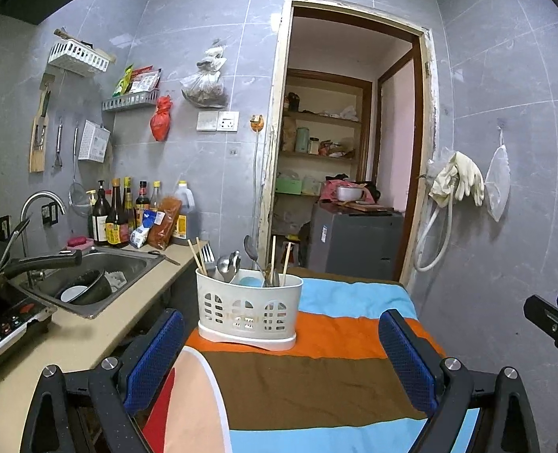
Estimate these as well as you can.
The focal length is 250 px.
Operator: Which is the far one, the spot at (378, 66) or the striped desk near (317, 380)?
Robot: spot at (378, 66)
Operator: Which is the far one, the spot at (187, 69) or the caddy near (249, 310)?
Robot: spot at (187, 69)
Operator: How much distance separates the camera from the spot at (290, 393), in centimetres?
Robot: 29.6
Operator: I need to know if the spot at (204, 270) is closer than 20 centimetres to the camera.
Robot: No
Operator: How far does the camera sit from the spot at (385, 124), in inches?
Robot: 71.1
